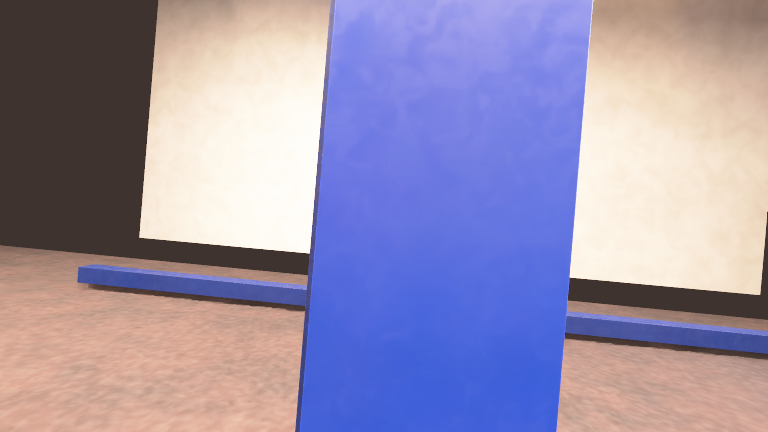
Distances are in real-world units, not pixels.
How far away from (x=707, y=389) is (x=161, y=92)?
26.824ft

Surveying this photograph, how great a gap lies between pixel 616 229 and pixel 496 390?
21.968 feet

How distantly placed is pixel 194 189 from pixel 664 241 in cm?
840.5

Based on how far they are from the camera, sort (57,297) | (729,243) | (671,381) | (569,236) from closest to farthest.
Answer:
1. (569,236)
2. (671,381)
3. (57,297)
4. (729,243)

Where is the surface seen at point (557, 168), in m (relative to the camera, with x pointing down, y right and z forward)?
(-0.044, 0.159, 0.308)

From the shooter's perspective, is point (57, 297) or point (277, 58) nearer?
point (57, 297)

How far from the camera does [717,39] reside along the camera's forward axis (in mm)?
5652

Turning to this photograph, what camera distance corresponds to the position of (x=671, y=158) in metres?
5.70

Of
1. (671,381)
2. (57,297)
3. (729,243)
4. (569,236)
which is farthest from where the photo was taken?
(729,243)

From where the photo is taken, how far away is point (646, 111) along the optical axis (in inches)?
225.49

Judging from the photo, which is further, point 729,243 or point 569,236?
point 729,243

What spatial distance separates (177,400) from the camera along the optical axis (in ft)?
4.44

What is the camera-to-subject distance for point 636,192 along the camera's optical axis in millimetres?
5736

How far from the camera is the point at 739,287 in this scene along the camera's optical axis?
562.0 centimetres

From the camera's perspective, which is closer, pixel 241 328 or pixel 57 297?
pixel 241 328

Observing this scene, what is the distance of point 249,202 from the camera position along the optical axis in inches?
244.23

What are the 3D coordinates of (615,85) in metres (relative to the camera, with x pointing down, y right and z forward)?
(-2.247, 3.986, 5.763)

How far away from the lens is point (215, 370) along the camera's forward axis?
1.62 m

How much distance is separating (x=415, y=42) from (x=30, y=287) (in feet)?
12.46

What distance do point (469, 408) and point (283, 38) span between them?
7.06m

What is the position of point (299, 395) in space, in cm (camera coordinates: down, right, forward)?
(26.1, -12.3, 48.7)

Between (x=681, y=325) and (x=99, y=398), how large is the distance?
3.54 meters

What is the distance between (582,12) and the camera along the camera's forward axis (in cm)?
30.6
